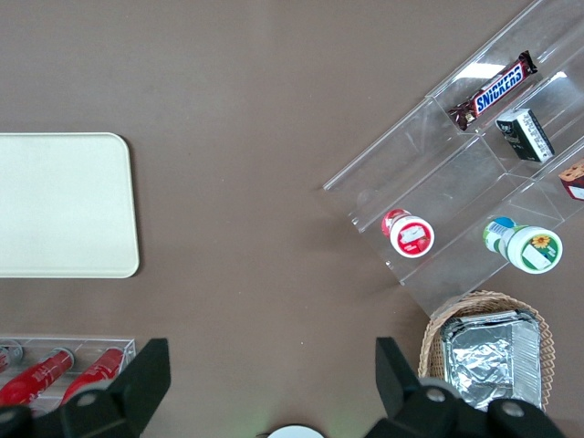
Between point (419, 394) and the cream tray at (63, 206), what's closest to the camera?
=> point (419, 394)
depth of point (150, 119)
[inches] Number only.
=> 23.1
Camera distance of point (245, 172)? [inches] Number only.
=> 23.6
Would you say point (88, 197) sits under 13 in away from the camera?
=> No
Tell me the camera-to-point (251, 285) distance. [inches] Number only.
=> 25.2
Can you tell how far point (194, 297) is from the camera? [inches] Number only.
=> 25.5
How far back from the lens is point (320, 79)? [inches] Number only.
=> 22.3
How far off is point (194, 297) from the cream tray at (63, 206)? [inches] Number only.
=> 10.7
